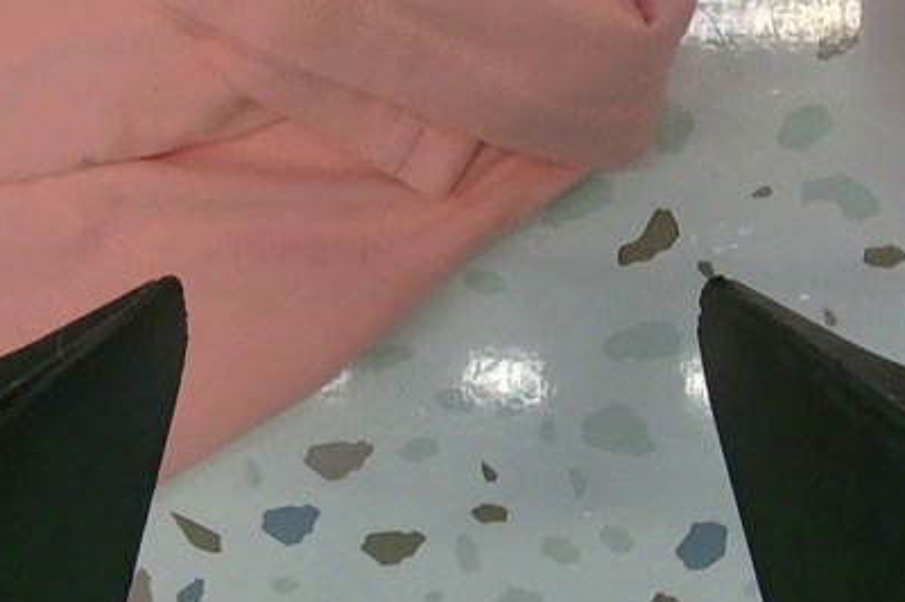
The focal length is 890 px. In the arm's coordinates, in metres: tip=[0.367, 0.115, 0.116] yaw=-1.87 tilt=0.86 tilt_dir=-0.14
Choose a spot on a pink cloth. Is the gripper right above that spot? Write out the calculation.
Pink cloth: at (281, 55)
Where the gripper would land: (509, 247)
Error right in the picture ≈ -0.053 m
Error up in the picture ≈ 0.051 m
Picture right, in the arm's axes = (cos(yaw), sin(yaw)) = (cos(-1.87), sin(-1.87)) = (-0.295, -0.956)
Picture up, in the arm's axes = (-sin(yaw), cos(yaw)) = (0.956, -0.295)
Move = error right * picture right + error up * picture up = -0.053 * (-0.295, -0.956) + 0.051 * (0.956, -0.295) = (0.064, 0.036) m
Goal = tip + move = (0.367, 0.115) + (0.064, 0.036) = (0.431, 0.151) m
Length of the move = sqrt(0.064^2 + 0.036^2) = 0.073 m
Lined up (within 0.02 m)? 0.073 >= 0.02, so no
